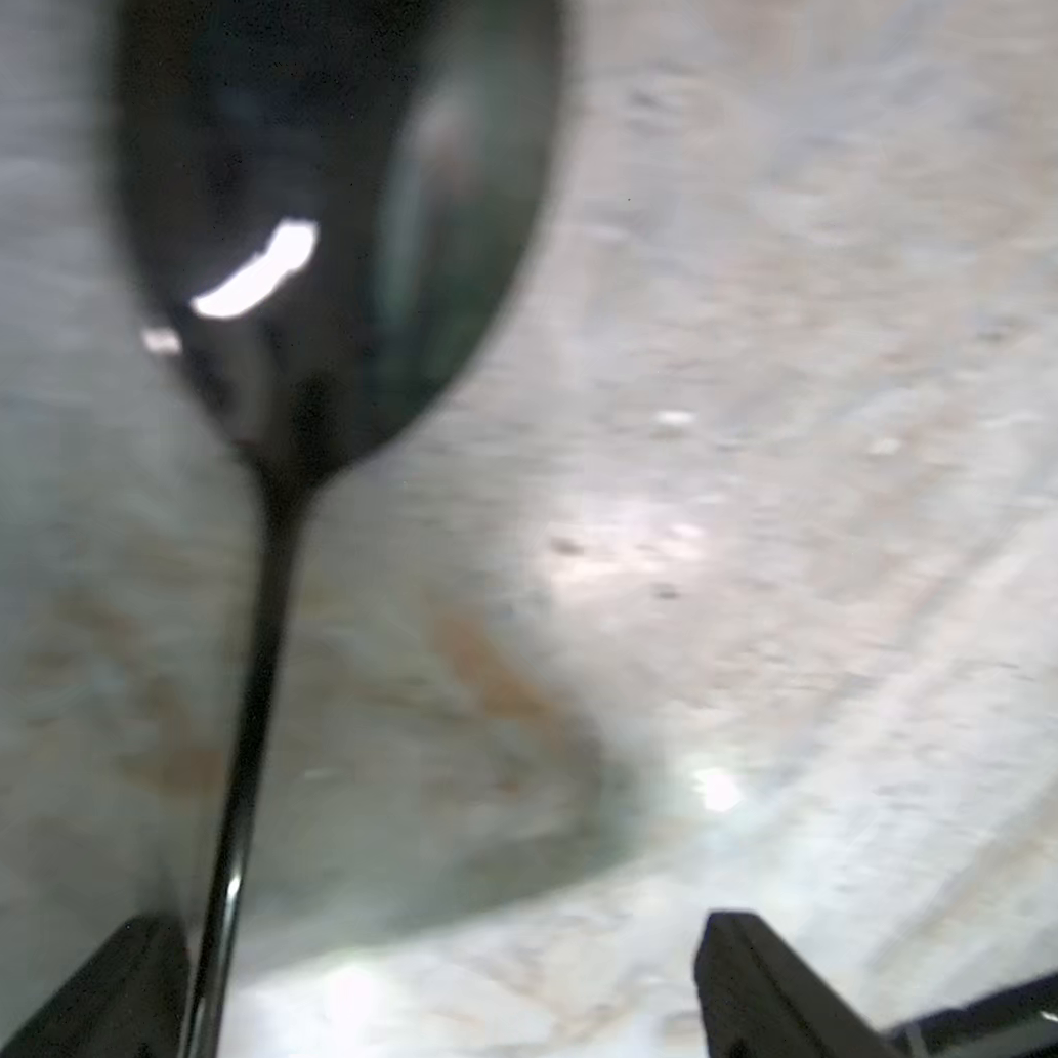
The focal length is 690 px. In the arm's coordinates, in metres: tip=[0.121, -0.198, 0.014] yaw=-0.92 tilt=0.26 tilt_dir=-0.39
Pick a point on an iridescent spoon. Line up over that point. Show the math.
Iridescent spoon: at (340, 70)
Spot straight below the gripper: (429, 890)
Error right in the image ≈ -0.008 m
Error up in the image ≈ 0.098 m
Image right, in the arm's axes = (cos(yaw), sin(yaw)) = (cos(-0.92), sin(-0.92)) = (0.606, -0.796)
Image up, in the arm's axes = (-sin(yaw), cos(yaw)) = (0.796, 0.606)
Move = error right * image right + error up * image up = -0.008 * (0.606, -0.796) + 0.098 * (0.796, 0.606) = (0.073, 0.066) m
New position = tip + move = (0.121, -0.198) + (0.073, 0.066) = (0.194, -0.132) m
Length of the move = sqrt(0.073^2 + 0.066^2) = 0.098 m
Lined up before the move (within 0.02 m)? 0.098 >= 0.02, so no
